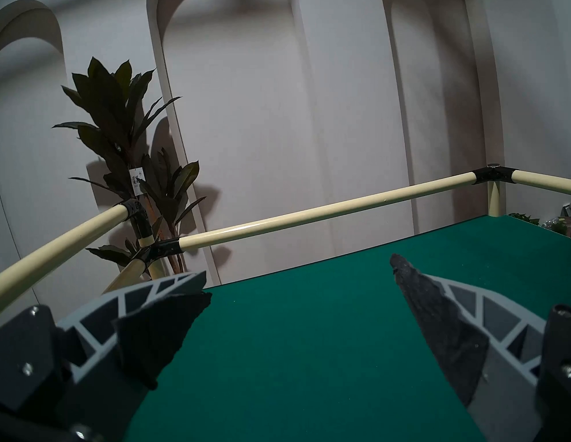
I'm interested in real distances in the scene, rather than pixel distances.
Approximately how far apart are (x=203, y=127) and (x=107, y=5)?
923 millimetres

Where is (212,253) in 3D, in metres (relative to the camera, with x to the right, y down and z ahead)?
(-0.502, 0.232, 1.952)

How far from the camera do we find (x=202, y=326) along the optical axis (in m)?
0.492

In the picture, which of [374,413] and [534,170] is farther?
[534,170]

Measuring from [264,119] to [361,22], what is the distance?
2.901 feet

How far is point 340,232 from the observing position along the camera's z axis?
193.1cm

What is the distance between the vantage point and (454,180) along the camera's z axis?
562 millimetres

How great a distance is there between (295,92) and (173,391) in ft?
5.947

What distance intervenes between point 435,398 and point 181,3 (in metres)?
2.216

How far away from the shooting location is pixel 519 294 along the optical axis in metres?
0.367

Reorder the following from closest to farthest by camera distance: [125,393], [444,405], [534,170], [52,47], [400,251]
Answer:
[125,393], [444,405], [400,251], [52,47], [534,170]

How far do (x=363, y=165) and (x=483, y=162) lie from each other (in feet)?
4.418

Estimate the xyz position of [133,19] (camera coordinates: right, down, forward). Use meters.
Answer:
(-0.889, -1.127, 1.376)

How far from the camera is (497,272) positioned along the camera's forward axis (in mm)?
429

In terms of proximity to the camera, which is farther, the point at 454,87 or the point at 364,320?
the point at 454,87

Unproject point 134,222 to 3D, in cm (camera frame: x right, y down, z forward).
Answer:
(-29.8, 0.6, 54.8)

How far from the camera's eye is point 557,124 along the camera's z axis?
206.4 cm

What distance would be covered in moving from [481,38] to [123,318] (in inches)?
111.93

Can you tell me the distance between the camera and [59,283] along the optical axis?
1.888m

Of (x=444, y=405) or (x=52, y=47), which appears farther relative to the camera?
(x=52, y=47)

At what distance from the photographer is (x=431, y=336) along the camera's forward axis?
85 millimetres

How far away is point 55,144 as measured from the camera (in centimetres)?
164.4

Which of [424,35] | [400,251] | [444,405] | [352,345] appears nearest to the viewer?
[444,405]
